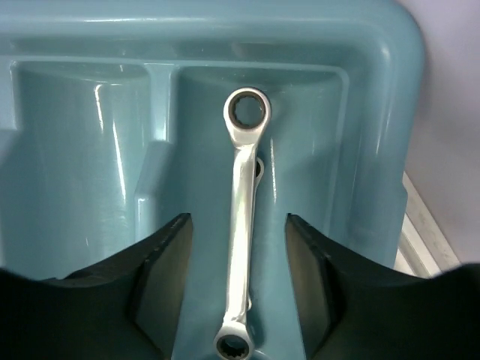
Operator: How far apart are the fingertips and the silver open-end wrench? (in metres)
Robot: 0.160 meters
